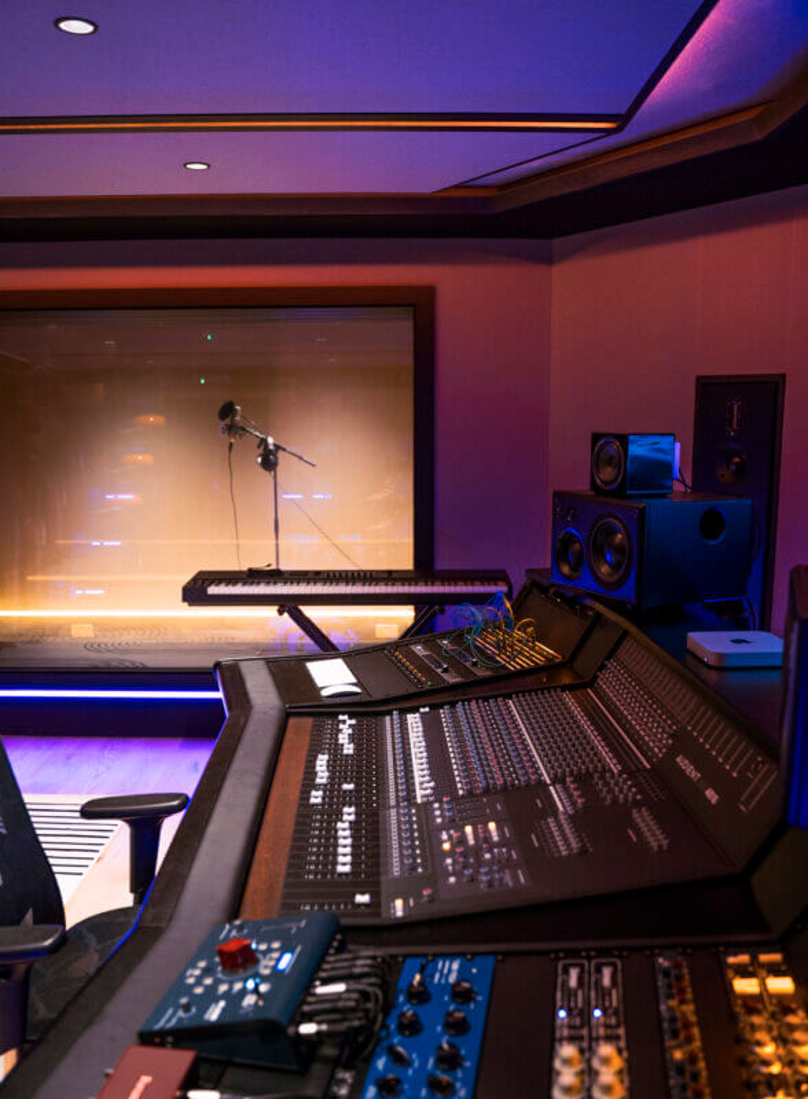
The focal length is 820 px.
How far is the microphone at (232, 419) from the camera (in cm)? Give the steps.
Edges: (229, 400), (234, 439)
Real span parallel to the image plane ≈ 21.3 cm
Apparent span = √((234 − 229)² + (439 − 400)²) = 39 px
Depth = focal length × real span / apparent span = 820 × 21.3 / 39 = 447.8 cm
